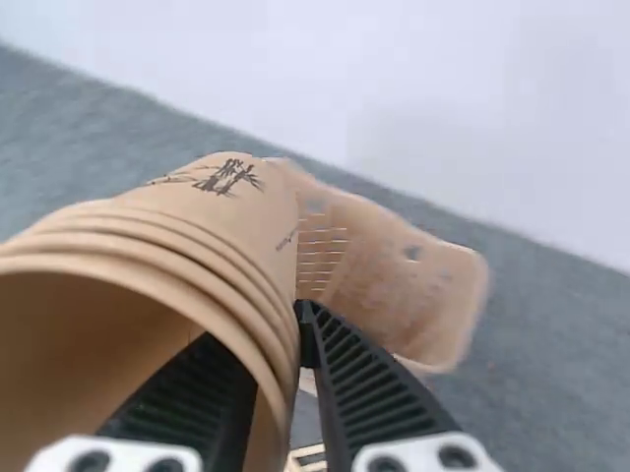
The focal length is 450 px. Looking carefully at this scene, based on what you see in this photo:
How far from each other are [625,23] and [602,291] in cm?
25.2

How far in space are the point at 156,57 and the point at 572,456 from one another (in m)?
0.48

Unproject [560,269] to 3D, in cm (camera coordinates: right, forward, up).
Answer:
(23.5, 42.2, -3.6)

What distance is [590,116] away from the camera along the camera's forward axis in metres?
0.32

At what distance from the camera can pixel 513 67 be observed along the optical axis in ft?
1.01

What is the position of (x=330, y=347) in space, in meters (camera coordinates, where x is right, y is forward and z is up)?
(0.005, 0.112, -0.029)

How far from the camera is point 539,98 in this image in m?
0.32

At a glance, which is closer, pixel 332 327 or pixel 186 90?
pixel 332 327

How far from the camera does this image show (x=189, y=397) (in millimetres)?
90

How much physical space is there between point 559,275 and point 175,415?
422 mm

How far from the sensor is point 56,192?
1.358ft

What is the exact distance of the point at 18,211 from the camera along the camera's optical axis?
398mm

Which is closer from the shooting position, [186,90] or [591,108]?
[591,108]

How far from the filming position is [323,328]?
117 mm

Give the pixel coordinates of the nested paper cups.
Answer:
[149, 256]

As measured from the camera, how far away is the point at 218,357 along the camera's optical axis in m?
0.10

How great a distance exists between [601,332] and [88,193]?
0.48m

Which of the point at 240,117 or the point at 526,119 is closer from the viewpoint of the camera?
the point at 526,119
